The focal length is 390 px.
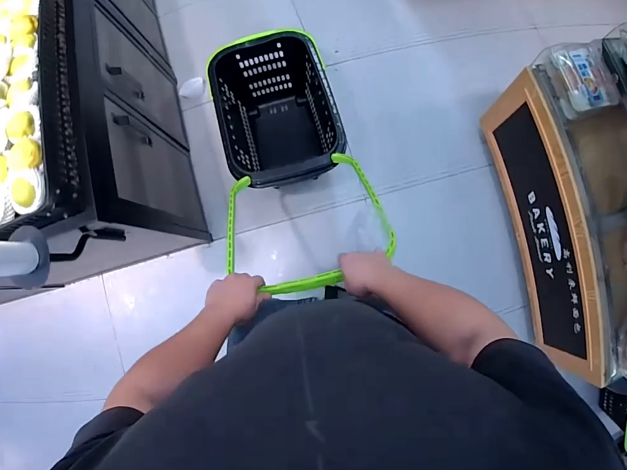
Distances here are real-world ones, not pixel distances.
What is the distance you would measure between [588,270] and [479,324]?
32.96 inches

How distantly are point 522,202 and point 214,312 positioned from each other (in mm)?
1220

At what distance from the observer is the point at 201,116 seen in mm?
1550

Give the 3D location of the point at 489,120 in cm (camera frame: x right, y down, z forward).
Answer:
(73.6, -45.3, 142.0)

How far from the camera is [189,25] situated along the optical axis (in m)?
1.629

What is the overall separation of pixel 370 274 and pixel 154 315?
3.939 ft

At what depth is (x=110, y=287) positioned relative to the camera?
1.567 metres

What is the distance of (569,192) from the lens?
97.6cm

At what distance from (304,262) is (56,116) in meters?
1.093

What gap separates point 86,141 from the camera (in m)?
0.728

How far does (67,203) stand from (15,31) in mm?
452

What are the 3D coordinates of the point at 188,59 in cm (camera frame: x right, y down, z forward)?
(-54.5, -82.7, 160.2)

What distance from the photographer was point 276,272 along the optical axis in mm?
1567

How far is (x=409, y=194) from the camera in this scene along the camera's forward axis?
131.2cm

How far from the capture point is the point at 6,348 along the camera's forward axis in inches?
61.23

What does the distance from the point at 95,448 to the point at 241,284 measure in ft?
1.527

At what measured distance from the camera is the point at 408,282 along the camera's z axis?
55.8cm

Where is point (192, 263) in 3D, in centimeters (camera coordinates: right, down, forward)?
(-50.2, 11.7, 155.8)
